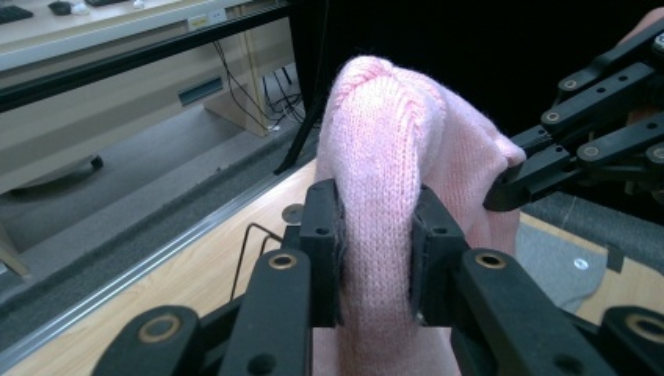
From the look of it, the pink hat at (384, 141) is 0.09 m from the camera.
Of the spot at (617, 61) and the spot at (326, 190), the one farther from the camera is the spot at (617, 61).
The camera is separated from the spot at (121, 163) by 1.71 m.
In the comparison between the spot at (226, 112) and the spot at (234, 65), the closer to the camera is the spot at (234, 65).
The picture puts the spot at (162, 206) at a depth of 1.48 m.
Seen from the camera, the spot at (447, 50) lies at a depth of 1.25 m.
